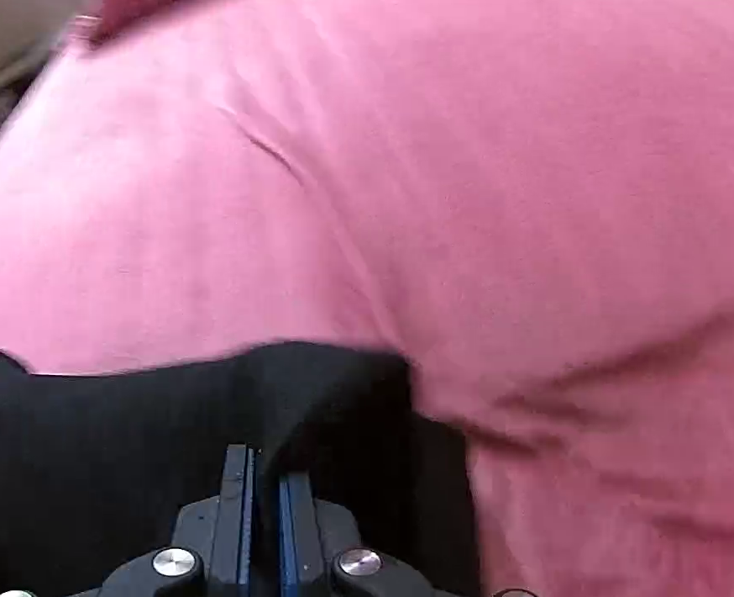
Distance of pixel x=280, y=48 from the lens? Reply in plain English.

Pixel x=280, y=48 sits about 22.1 inches away.

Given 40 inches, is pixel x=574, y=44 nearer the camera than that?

yep

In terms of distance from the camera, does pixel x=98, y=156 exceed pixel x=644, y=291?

yep

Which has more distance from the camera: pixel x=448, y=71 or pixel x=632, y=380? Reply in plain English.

I think pixel x=448, y=71.

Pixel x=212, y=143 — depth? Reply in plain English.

I'd estimate 17.5 inches.

